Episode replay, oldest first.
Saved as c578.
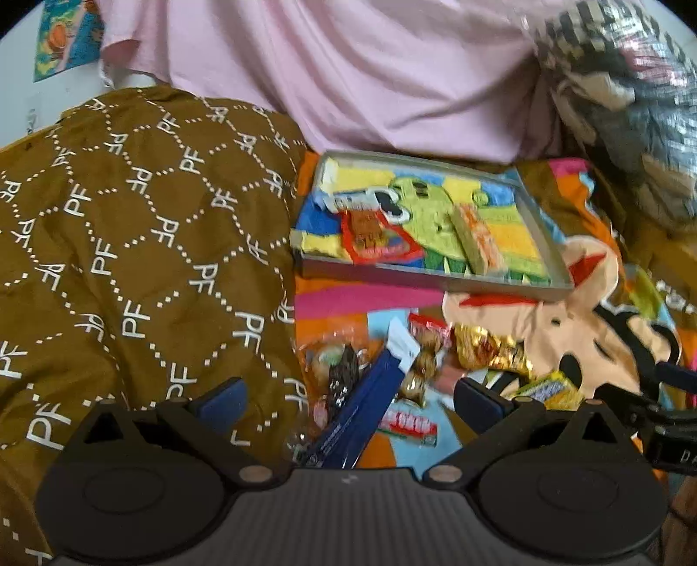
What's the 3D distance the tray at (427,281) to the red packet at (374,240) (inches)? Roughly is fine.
Close to 3 inches.
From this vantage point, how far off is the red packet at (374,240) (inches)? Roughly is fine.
Approximately 15 inches.
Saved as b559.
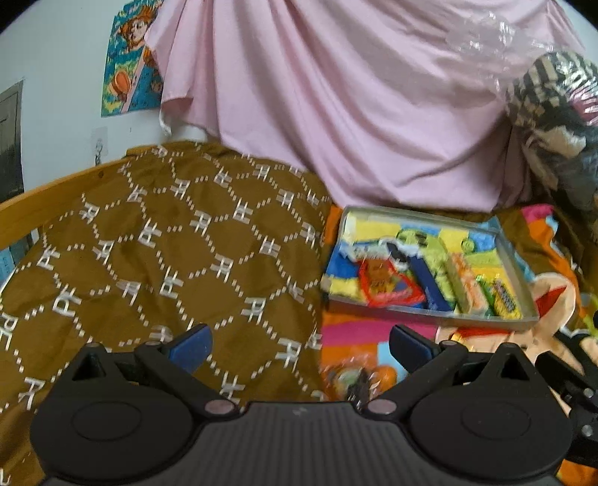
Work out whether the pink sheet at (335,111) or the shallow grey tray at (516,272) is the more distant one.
The pink sheet, by depth.
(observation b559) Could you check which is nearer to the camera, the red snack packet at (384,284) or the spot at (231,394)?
Closer: the spot at (231,394)
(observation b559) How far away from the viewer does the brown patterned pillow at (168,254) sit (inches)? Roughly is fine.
12 inches from the camera.
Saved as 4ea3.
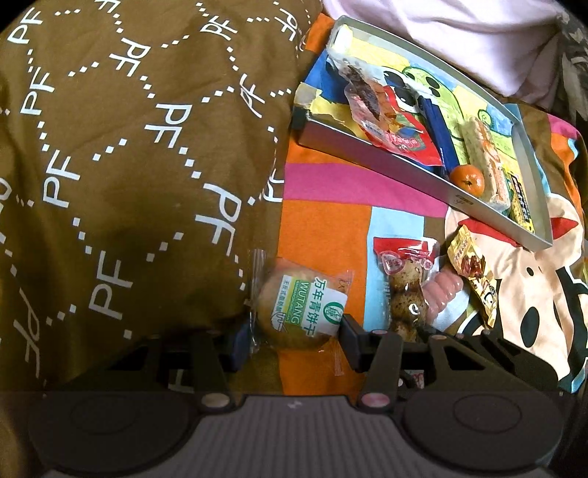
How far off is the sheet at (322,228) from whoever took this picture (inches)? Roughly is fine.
The camera is 8 inches from the sheet at (322,228).
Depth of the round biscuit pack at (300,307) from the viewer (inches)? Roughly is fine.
It's roughly 5 inches from the lens.
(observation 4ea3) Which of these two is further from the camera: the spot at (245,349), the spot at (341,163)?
It would be the spot at (341,163).
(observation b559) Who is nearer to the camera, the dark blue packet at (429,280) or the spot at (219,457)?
The spot at (219,457).
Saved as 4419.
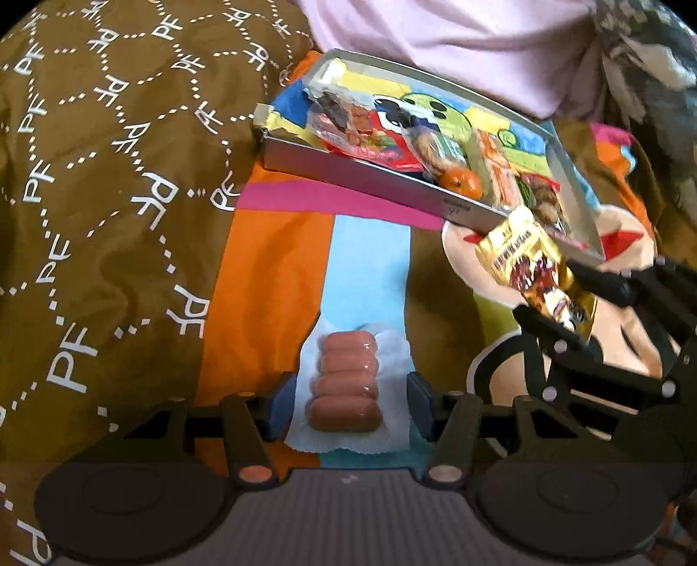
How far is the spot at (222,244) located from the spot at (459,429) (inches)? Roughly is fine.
approx 7 inches
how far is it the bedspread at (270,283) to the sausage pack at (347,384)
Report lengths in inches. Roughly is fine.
Close to 3 inches.
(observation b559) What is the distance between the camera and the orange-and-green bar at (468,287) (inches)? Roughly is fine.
15 inches.
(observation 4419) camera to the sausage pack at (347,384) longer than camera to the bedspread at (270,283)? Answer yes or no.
No
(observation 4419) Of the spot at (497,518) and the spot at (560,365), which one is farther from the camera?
I think the spot at (560,365).
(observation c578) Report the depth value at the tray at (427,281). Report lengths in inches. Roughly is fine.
14 inches, roughly.
